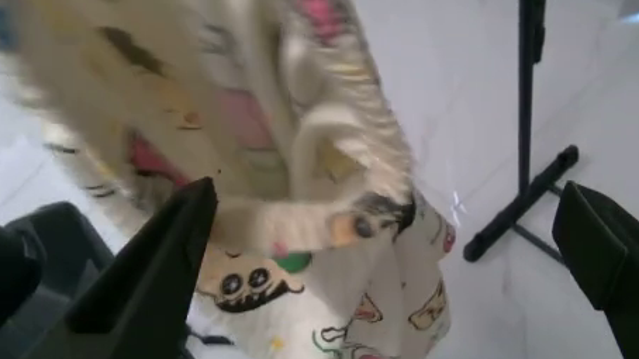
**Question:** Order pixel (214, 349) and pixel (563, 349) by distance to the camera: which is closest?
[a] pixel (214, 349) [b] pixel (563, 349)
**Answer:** [b]

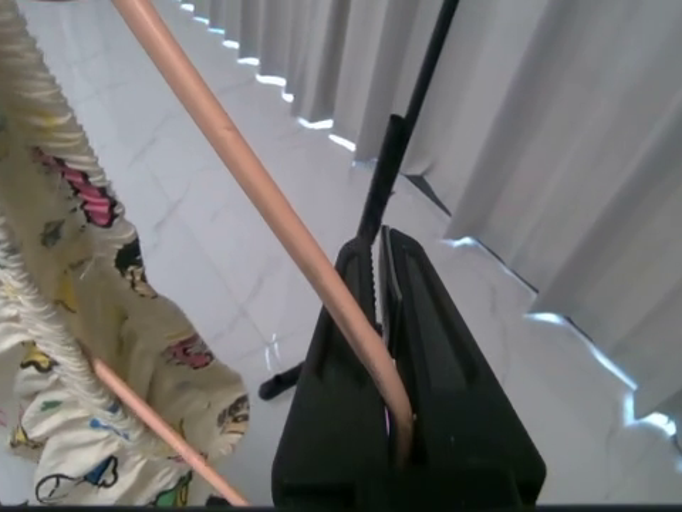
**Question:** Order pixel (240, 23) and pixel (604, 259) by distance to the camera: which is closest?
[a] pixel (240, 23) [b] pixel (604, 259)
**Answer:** [b]

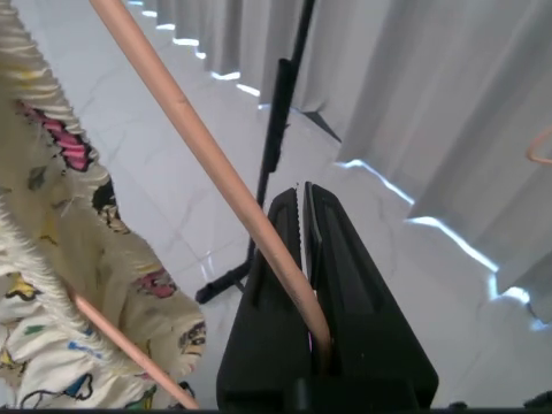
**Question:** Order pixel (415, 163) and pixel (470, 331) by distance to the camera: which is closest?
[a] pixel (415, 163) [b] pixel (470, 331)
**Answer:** [b]

